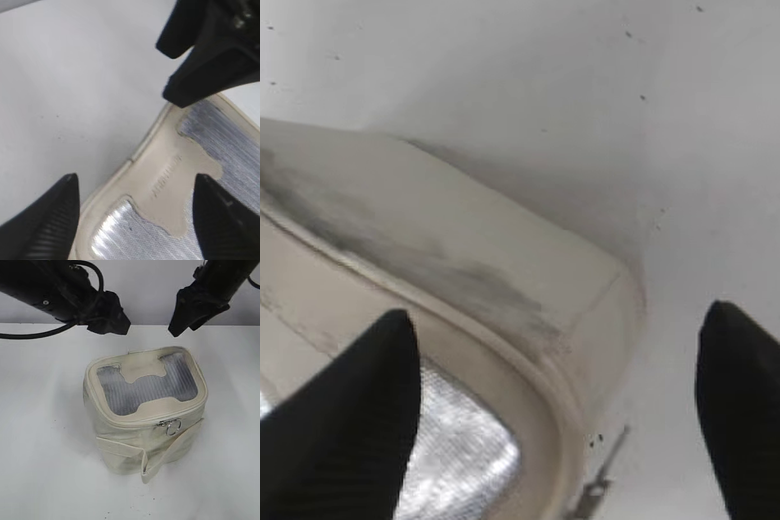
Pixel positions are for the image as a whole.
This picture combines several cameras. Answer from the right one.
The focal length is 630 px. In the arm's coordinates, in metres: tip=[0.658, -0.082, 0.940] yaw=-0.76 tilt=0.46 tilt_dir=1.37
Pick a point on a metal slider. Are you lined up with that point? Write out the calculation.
Metal slider: pixel (588, 499)
Spot straight below the gripper: (645, 270)
Gap right in the image ~ -0.027 m
Gap up in the image ~ -0.106 m
Image right, in the arm's axes = (cos(yaw), sin(yaw)) = (cos(-0.76), sin(-0.76)) = (0.725, -0.689)
Image up, in the arm's axes = (-sin(yaw), cos(yaw)) = (0.689, 0.725)
Move = gap right * image right + gap up * image up = -0.027 * (0.725, -0.689) + (-0.106) * (0.689, 0.725) = (-0.093, -0.058) m
Target = tip + move = (0.658, -0.082) + (-0.093, -0.058) = (0.565, -0.140) m
Length of the move = sqrt((-0.093)**2 + (-0.058)**2) = 0.110 m
Lined up (within 0.02 m)? 0.110 >= 0.02, so no
